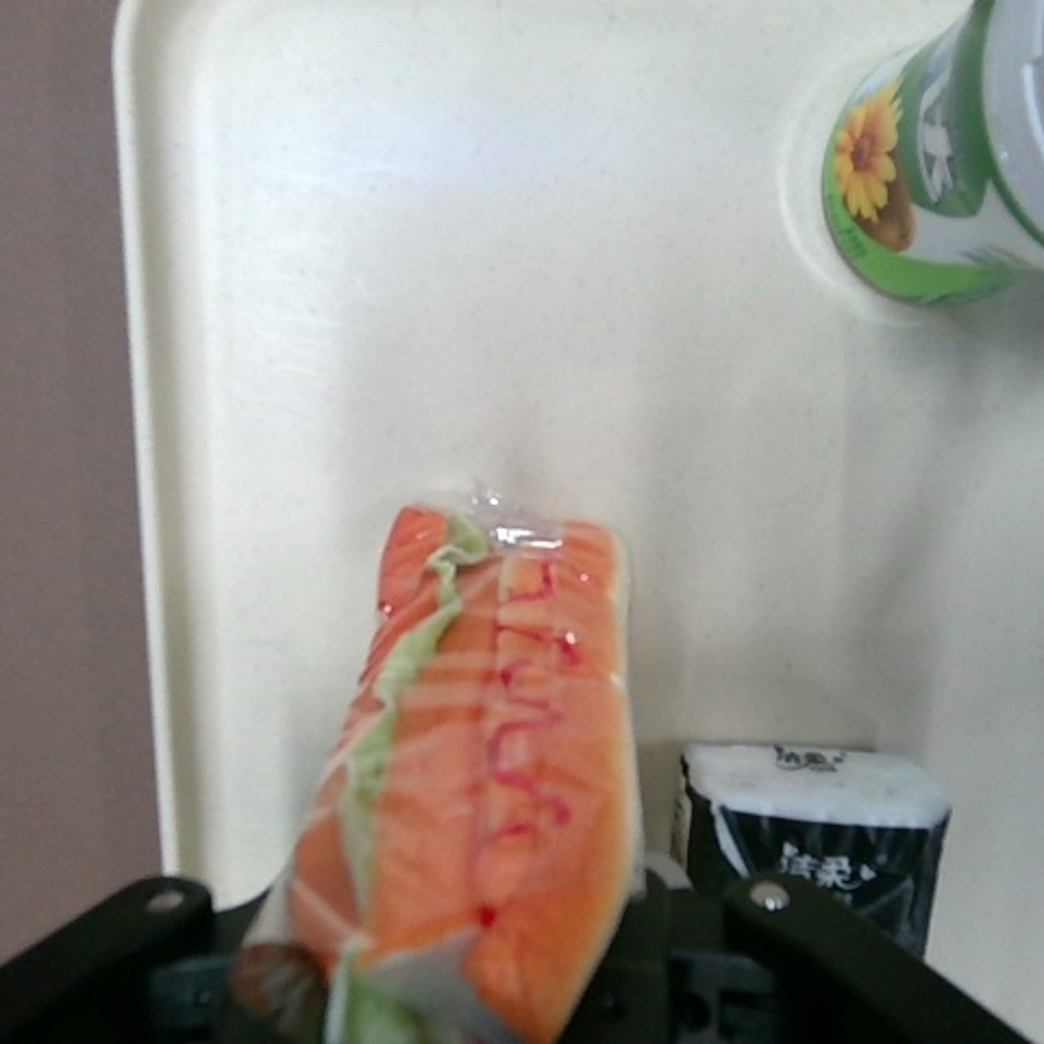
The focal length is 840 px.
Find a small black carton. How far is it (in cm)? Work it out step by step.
Position in the image: (818, 840)
Edge pixels: (674, 813), (939, 862)
Size in pixels = √((939 - 674)² + (862 - 813)²) = 269 px
Physical size ≈ 5.4 cm
Distance from the camera = focal length · physical size / size in pixels = 840 · 5.4 / 269 = 16.9 cm
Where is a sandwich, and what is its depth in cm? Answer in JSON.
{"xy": [479, 742], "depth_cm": 10.7}
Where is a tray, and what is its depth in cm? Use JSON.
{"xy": [396, 262], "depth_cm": 17.2}
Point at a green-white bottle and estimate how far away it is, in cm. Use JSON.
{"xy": [982, 153], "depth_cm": 11.4}
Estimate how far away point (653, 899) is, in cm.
10.5
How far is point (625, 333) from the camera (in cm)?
17.7
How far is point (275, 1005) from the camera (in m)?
0.081
